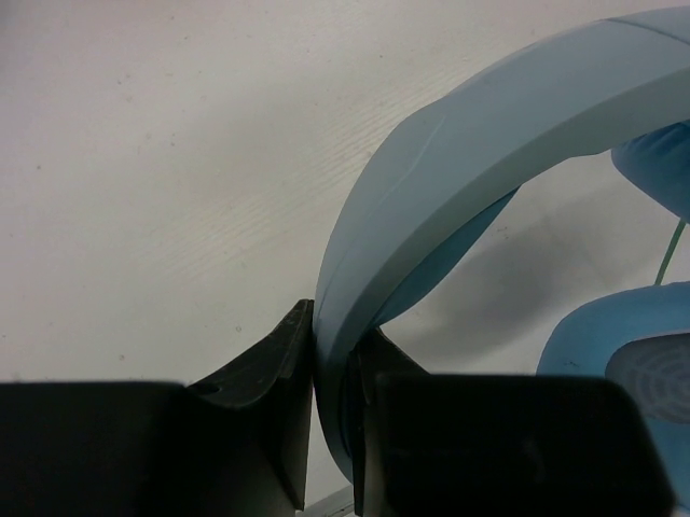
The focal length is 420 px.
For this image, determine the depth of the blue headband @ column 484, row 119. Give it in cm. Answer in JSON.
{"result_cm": 8.0}
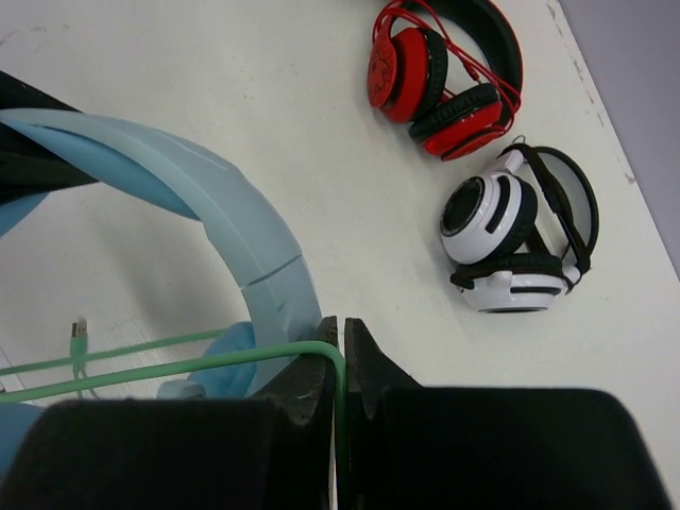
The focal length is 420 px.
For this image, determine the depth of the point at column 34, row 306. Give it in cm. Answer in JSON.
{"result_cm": 35.6}
